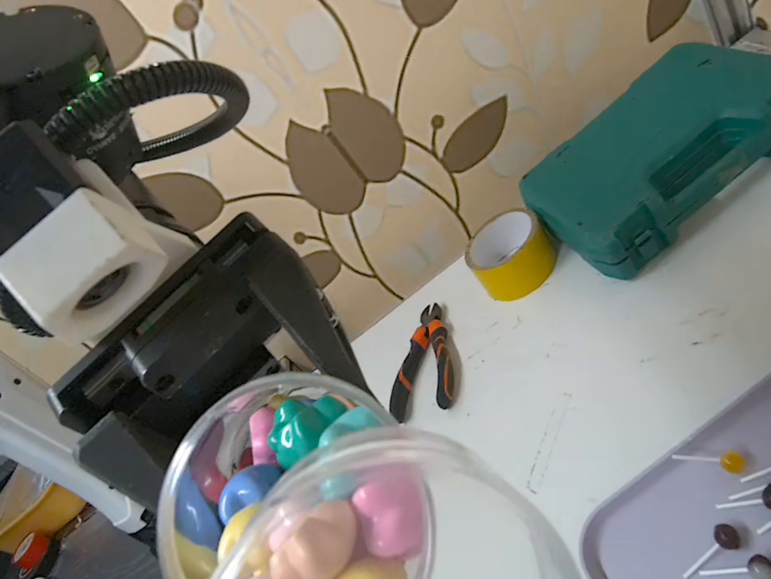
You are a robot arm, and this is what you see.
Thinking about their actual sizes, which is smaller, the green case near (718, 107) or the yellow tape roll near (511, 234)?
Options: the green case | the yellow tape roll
the yellow tape roll
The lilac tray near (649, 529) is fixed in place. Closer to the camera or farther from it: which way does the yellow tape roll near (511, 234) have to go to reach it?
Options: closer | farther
closer
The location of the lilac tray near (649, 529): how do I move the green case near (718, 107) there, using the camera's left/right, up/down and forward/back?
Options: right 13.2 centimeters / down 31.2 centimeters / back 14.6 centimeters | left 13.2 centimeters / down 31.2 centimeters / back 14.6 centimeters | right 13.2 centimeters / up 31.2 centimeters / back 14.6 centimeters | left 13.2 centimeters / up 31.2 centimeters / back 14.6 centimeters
left 13.2 centimeters / down 31.2 centimeters / back 14.6 centimeters
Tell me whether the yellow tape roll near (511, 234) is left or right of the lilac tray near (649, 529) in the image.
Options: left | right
left
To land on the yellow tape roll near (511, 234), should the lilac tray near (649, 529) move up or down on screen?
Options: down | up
up
